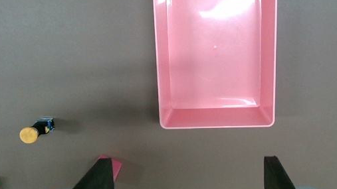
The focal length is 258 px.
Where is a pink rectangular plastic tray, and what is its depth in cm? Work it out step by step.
Pixel: (215, 118)
Edge pixels: (156, 49), (276, 47)
Size in the image = √((276 − 156)² + (49 − 47)²) = 120 px
Real size ≈ 24.6 cm
Depth = focal length × real size / size in the image = 258 × 24.6 / 120 = 52.9 cm
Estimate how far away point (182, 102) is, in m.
0.638
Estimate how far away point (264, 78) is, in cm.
59.5
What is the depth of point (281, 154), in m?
0.660
